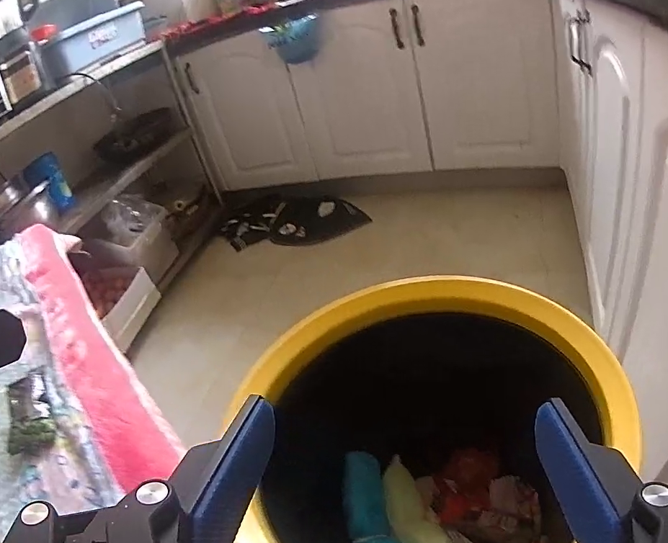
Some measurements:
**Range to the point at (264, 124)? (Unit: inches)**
approximately 59 inches

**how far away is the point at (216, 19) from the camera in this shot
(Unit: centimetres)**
approximately 130 centimetres

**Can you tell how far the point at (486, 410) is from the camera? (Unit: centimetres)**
approximately 38 centimetres

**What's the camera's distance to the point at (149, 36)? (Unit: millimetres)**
approximately 1390 millimetres

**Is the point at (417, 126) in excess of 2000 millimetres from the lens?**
nope

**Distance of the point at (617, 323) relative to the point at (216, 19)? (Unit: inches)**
approximately 57 inches

